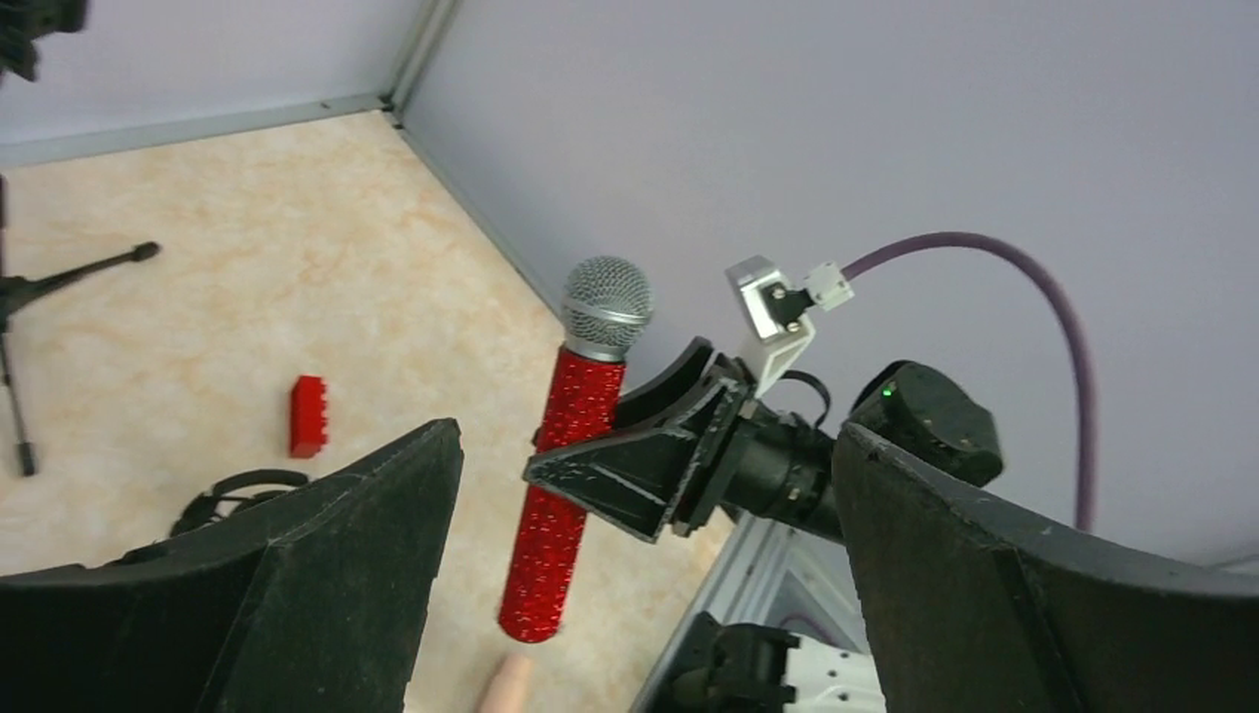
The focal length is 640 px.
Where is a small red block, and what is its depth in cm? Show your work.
Pixel: (308, 400)
Opposite edges: (308, 376), (308, 456)
Span in pixels = 456 - 376 = 80 px
Actual span: about 6.8 cm
Distance = focal length * actual span / span in pixels = 640 * 6.8 / 80 = 54.4 cm
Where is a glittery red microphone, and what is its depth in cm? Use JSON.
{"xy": [605, 290], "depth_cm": 32.9}
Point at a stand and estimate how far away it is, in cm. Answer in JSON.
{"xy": [24, 290], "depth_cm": 45.1}
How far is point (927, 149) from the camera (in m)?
0.611
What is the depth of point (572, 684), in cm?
58.9
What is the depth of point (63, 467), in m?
0.443
